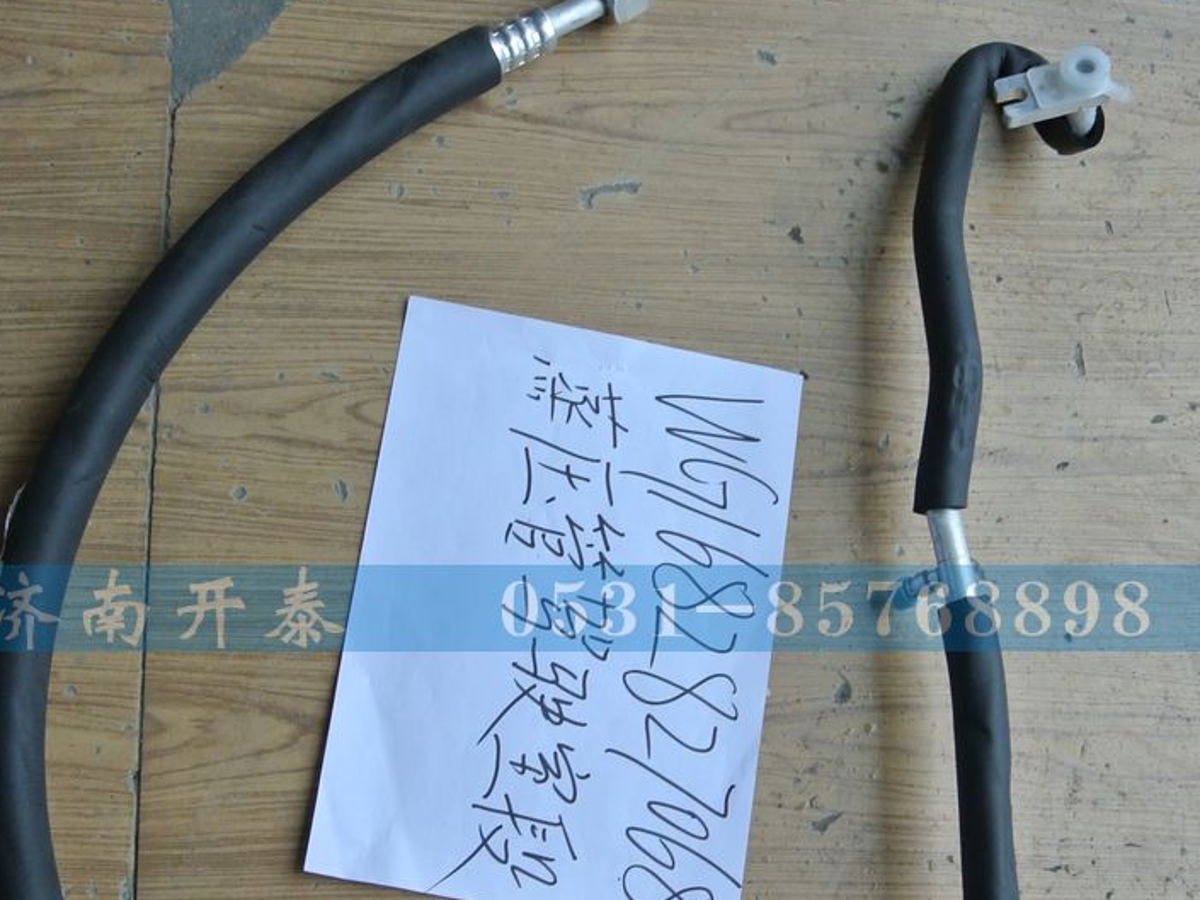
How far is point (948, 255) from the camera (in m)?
0.83
